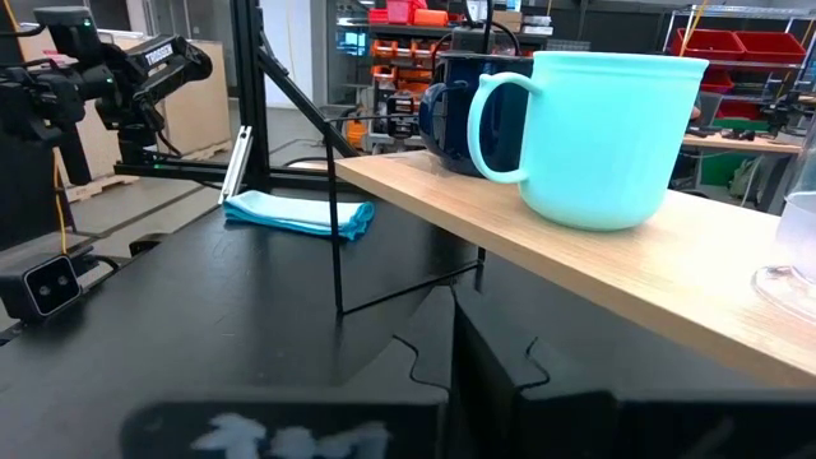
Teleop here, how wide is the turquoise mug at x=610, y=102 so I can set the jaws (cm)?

10.9cm

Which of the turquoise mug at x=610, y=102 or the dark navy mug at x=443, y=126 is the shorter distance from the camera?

The turquoise mug

